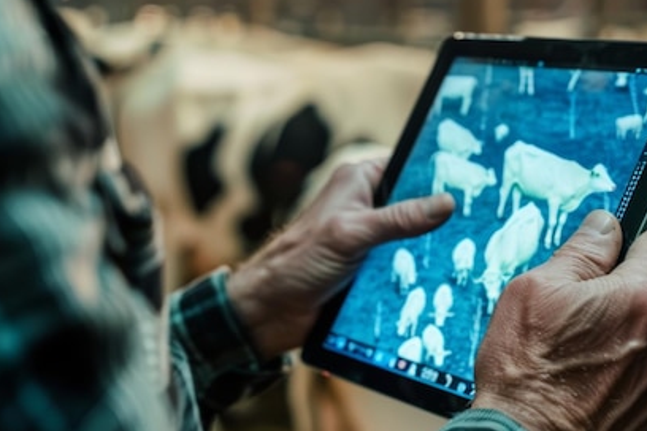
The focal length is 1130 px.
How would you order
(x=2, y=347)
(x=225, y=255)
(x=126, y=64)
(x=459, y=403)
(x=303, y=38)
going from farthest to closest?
(x=303, y=38)
(x=126, y=64)
(x=225, y=255)
(x=459, y=403)
(x=2, y=347)

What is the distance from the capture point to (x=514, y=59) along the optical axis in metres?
1.00

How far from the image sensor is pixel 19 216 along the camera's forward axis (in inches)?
20.3

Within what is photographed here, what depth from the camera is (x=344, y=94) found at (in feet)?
9.78

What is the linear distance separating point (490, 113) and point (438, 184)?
0.08 metres

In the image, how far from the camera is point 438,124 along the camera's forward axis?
1.04 meters

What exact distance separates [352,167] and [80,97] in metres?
0.55

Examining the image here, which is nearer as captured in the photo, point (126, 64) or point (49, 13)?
point (49, 13)

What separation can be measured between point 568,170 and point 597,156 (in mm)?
27

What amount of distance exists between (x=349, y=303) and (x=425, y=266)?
94mm

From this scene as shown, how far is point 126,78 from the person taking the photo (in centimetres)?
379

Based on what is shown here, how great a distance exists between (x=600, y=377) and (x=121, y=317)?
345 millimetres

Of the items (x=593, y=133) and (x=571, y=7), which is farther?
(x=571, y=7)

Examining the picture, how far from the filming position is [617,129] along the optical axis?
0.89 metres

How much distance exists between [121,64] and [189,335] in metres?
2.93

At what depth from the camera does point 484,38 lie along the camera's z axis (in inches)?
41.0

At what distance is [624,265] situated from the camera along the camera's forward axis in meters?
0.77

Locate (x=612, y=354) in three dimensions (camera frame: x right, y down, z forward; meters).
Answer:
(0.19, 0.09, 0.75)

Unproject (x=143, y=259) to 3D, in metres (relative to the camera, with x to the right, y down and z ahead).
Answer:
(-0.11, 0.03, 0.69)

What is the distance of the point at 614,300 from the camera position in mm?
742

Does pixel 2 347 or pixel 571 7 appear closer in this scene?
pixel 2 347

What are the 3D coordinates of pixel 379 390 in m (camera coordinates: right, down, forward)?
(0.05, 0.15, 0.95)

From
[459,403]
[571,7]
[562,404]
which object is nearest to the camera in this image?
[562,404]
